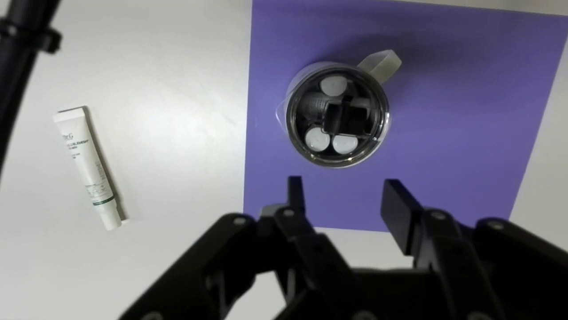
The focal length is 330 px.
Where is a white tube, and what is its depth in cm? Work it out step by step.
Pixel: (88, 160)
Edge pixels: (66, 110), (119, 225)
Size in the image = √((119 − 66)² + (225 − 110)²) = 127 px
Real size ≈ 14.2 cm
Depth = focal length × real size ÷ size in the image = 330 × 14.2 ÷ 127 = 36.9 cm
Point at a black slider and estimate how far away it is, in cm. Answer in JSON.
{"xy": [345, 119], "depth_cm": 26.9}
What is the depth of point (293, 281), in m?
0.10
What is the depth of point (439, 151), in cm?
37.6
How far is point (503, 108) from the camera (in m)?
0.36
